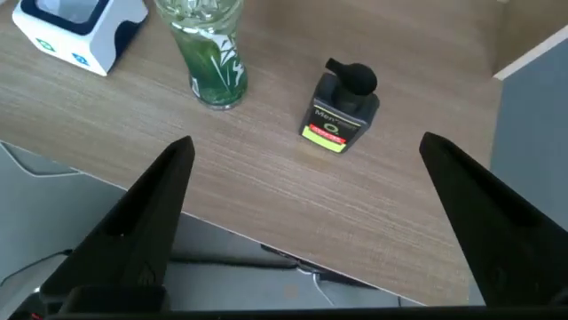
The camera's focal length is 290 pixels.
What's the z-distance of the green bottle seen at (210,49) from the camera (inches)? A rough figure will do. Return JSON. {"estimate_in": 10}
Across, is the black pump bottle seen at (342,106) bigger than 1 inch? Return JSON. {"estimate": true}
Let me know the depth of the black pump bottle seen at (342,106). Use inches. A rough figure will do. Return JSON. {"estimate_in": 12}
